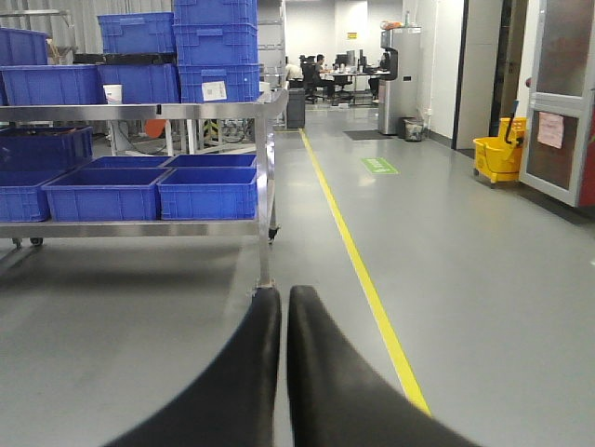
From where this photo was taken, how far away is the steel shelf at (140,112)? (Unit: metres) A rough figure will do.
1.75 m or so.
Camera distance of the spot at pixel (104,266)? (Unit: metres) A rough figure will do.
Approximately 2.39 m.
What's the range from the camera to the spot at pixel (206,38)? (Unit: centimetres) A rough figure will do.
Maybe 183 cm.
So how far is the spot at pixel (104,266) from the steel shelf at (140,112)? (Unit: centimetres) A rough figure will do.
That's roughly 101 cm.
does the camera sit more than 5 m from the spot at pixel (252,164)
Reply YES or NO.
NO
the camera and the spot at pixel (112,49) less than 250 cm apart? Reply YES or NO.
YES
